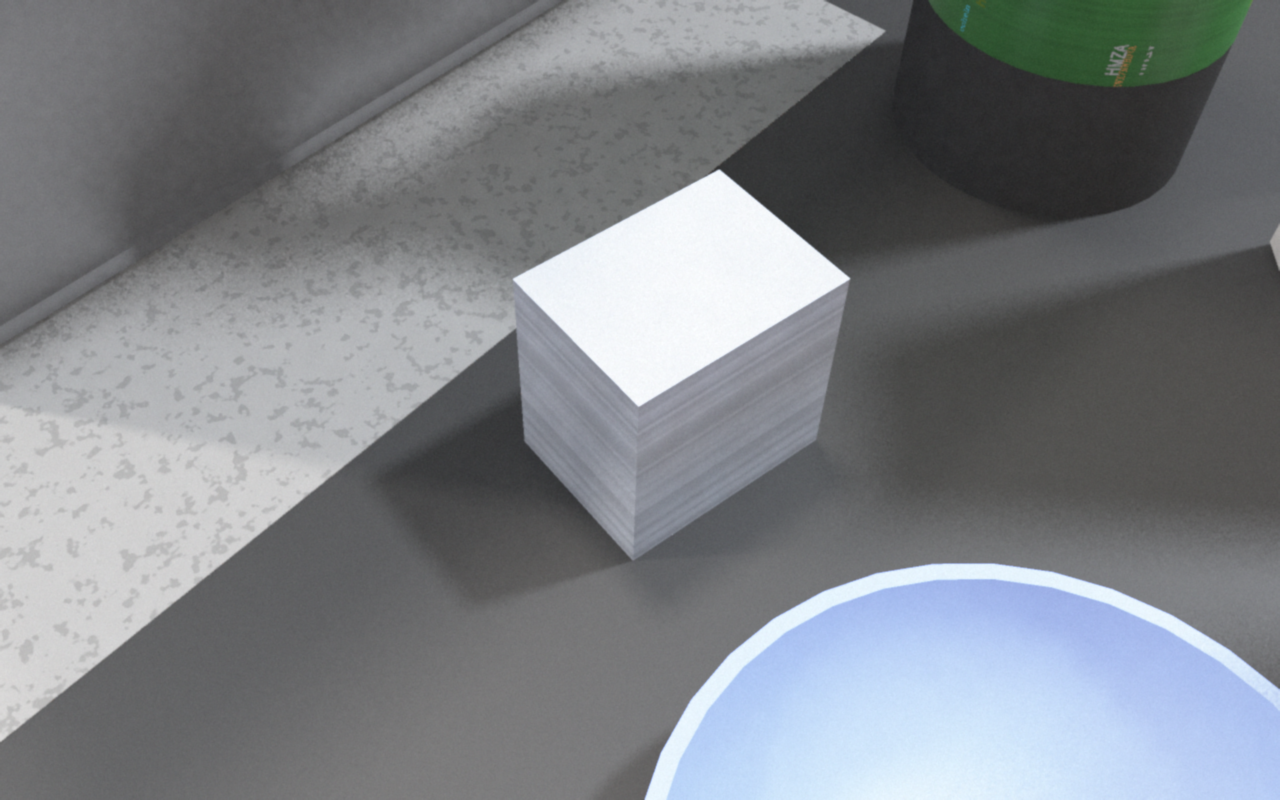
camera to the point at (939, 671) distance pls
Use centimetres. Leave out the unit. 23.2
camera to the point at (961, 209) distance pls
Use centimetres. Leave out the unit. 32.8
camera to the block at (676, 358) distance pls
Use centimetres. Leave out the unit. 23.1
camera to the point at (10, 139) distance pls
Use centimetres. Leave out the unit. 23.4
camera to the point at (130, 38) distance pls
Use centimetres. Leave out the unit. 23.7
